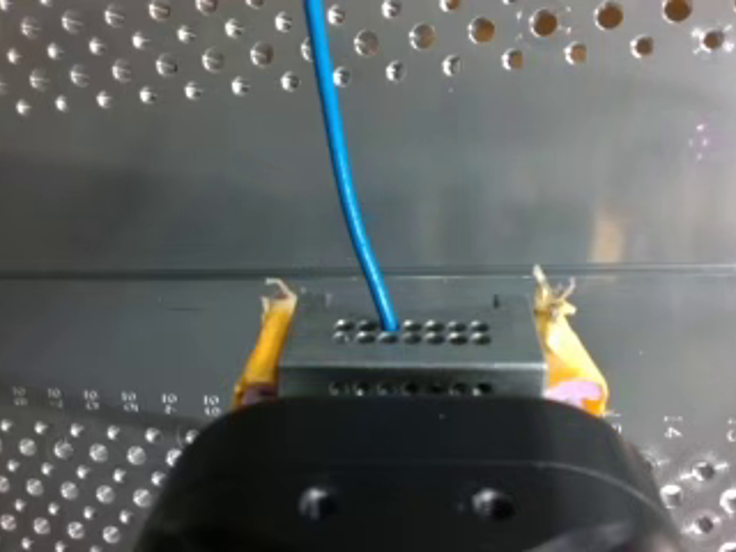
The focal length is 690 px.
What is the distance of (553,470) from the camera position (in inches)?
3.02

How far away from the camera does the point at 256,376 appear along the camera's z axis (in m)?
0.12

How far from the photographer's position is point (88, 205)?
29.8cm

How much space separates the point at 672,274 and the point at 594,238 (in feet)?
0.09

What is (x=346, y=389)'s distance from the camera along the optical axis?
11.3 cm

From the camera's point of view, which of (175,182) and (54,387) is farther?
(54,387)

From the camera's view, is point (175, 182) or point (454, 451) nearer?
point (454, 451)

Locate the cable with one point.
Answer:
(341, 162)

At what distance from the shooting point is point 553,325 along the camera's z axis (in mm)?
126

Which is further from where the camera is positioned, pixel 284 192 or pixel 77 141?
pixel 77 141

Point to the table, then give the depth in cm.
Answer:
[97, 148], 29.0 cm

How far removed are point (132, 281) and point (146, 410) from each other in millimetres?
57

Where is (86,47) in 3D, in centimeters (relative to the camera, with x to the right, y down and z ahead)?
(-11.1, -9.1, 28.2)

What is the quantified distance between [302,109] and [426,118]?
4.8cm

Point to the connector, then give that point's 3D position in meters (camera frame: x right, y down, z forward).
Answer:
(412, 357), at (0.007, 0.013, 0.112)

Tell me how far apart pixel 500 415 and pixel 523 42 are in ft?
0.56

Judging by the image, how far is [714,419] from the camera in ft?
0.74

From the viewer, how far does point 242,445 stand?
8.4 centimetres

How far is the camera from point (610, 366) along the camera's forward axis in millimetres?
234

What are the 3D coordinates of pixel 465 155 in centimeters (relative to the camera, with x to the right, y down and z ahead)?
(3.4, -4.2, 23.9)
